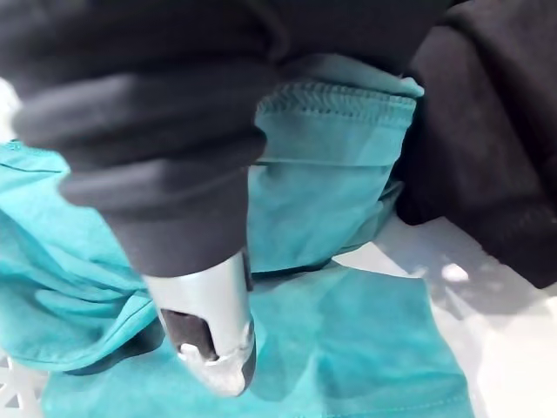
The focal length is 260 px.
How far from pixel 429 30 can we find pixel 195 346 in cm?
8.1

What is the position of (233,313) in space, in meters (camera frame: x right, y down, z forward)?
(-0.008, 0.020, 0.056)

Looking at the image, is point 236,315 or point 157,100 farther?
point 236,315

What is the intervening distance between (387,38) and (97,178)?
58 mm

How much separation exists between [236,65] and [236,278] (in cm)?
3.8

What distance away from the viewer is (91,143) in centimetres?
3.8

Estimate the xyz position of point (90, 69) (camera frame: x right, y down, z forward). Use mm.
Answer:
(-23, -19, 33)

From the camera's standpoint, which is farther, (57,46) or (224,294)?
(224,294)

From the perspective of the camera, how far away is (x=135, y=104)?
35 mm

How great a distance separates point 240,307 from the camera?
57mm

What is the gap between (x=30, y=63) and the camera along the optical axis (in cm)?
3.3

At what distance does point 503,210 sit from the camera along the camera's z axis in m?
0.105

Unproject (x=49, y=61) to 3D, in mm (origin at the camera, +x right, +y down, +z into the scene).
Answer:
(-29, -20, 33)

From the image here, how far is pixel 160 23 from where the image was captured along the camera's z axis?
1.26 inches

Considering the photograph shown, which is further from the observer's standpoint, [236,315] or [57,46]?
[236,315]

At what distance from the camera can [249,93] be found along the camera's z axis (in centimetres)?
4.1

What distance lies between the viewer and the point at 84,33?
0.101ft

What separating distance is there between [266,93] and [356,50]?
0.022 metres

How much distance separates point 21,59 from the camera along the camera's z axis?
0.109 ft
